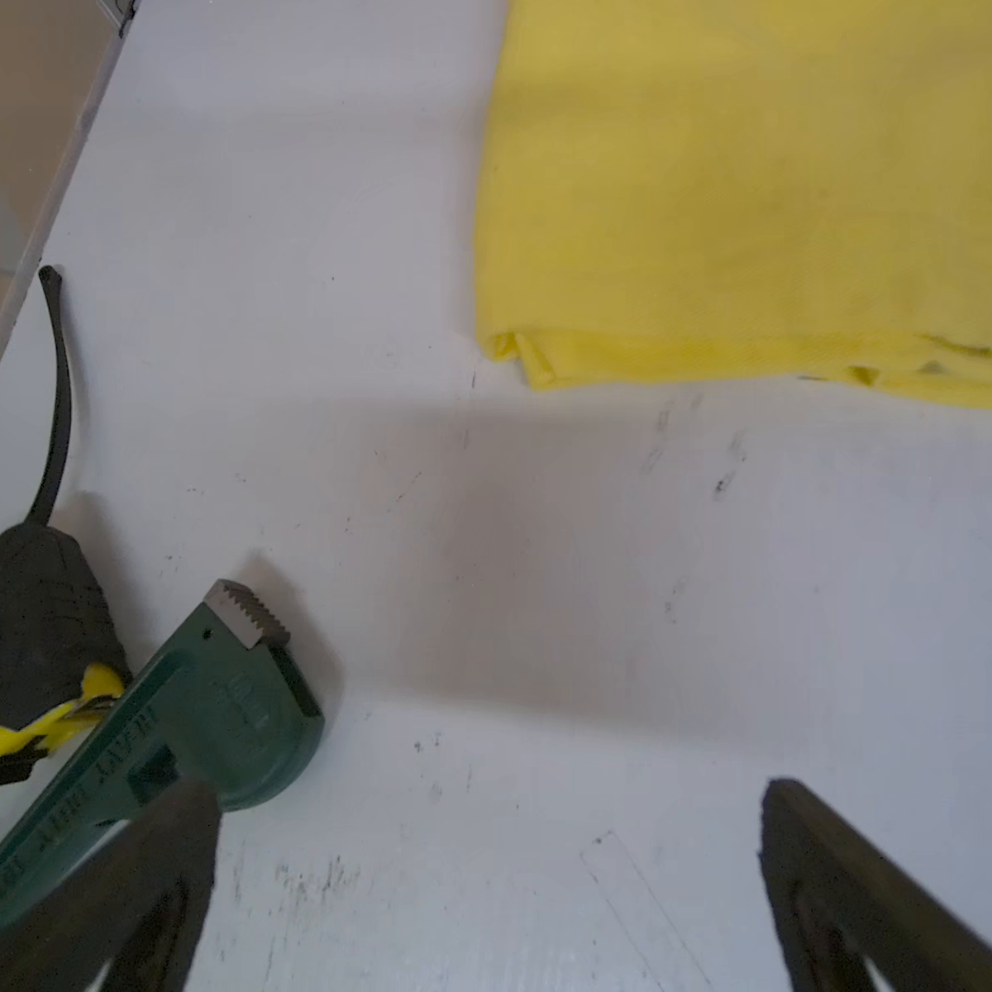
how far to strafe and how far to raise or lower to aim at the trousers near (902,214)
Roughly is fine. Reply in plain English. The move is 13 cm right and 8 cm up.
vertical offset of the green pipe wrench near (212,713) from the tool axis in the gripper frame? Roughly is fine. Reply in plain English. The up/down move of the end effector in its own frame that lines it up with the green pipe wrench near (212,713) is 5 cm down.
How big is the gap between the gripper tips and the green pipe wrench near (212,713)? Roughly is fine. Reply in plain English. Close to 11 cm.
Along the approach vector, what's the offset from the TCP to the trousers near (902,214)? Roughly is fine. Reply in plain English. Close to 13 cm.
